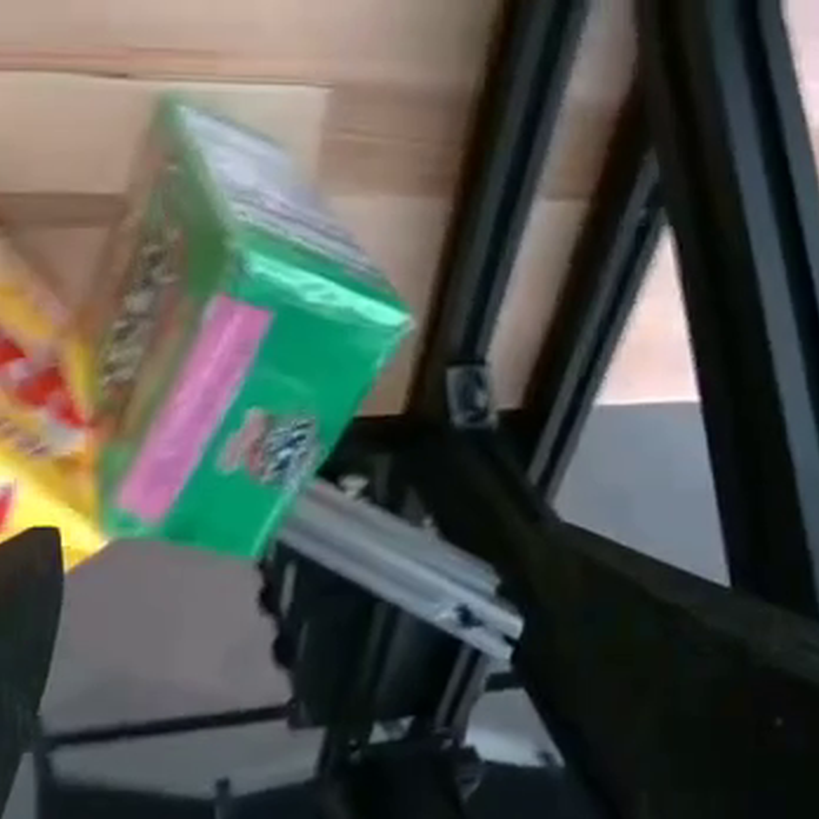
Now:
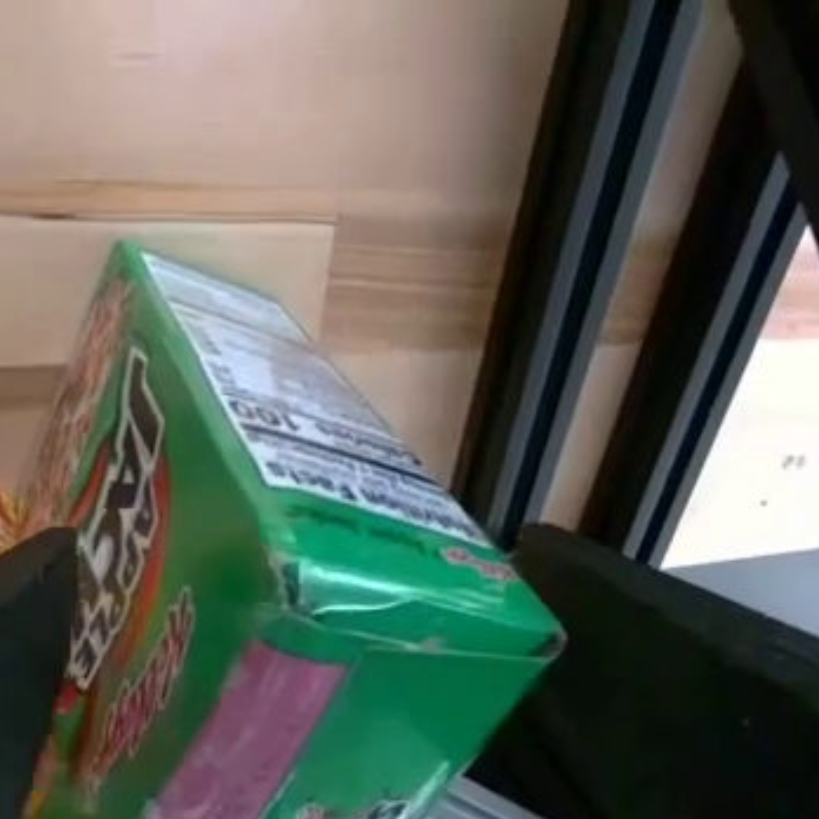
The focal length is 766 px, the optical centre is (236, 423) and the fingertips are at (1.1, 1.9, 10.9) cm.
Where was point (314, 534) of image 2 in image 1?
[256, 235]
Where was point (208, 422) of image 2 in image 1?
[205, 190]
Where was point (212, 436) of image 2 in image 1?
[206, 196]
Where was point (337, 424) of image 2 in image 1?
[298, 209]
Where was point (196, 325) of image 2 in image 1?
[210, 147]
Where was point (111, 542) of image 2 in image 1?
[150, 290]
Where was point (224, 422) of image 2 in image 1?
[215, 190]
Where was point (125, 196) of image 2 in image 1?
[168, 61]
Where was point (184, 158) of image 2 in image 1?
[212, 32]
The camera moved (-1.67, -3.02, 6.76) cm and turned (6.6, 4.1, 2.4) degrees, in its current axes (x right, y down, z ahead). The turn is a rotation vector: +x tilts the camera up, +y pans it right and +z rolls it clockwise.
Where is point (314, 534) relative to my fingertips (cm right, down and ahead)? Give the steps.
Same point in image 1: (256, 235)
Lens distortion: small
With the camera's turn undone = (256, 235) rotated by (-6.6, -4.1, -2.4) degrees = (195, 327)
Shift in y = 327 - 534 = -207 px
Pixels from centre = 327 - 423 = -96 px
Depth = (focal length * move down - pixels from centre * move ahead) / shift = (766 * (-3.02) - (-96) * 6.76) / (-207) = (-2313.32 - (-648.96)) / (-207) = -1664.36 / (-207) = 8.0 cm
Right of the camera = (x - centre x) * depth / focal length = (314 - 236) * 8.0 / 766 = 0.8 cm
Down from the camera = (y - centre y) * depth / focal length = (534 - 423) * 8.0 / 766 = 1.2 cm
Offset = (right, down, depth) - fingertips = (0.8, 1.2, 8.0) - (1.1, 1.9, 10.9) = (-0.3, -0.7, -2.9) cm
Between the fingers? maybe
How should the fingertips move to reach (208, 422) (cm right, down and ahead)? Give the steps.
Same point in image 1: (205, 190)
Lens distortion: small
With the camera's turn undone = (205, 190) rotated by (-6.6, -4.1, -2.4) degrees = (144, 285)
Shift in y = 285 - 422 = -137 px
Pixels from centre = 285 - 423 = -138 px
Depth = (focal length * move down - pixels from centre * move ahead) / shift = (766 * (-3.02) - (-138) * 6.76) / (-137) = (-2313.32 - (-932.88)) / (-137) = -1380.44 / (-137) = 10.1 cm
Right of the camera = (x - centre x) * depth / focal length = (208 - 236) * 10.1 / 766 = -0.4 cm
Down from the camera = (y - centre y) * depth / focal length = (422 - 423) * 10.1 / 766 = 0.0 cm
Offset = (right, down, depth) - fingertips = (-0.4, 0.0, 10.1) - (1.1, 1.9, 10.9) = (-1.5, -1.9, -0.8) cm
Between the fingers? no
